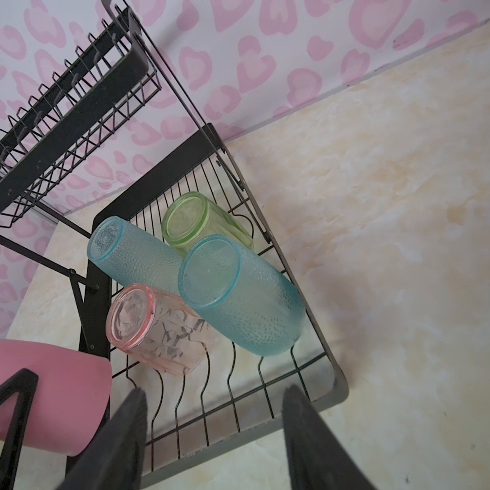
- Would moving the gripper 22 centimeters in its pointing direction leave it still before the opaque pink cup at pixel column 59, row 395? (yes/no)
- No
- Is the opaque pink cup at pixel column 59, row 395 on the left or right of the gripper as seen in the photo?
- Left
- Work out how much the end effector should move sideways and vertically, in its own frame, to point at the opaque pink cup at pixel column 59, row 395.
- Left: 13.0 centimeters / down: 12.2 centimeters
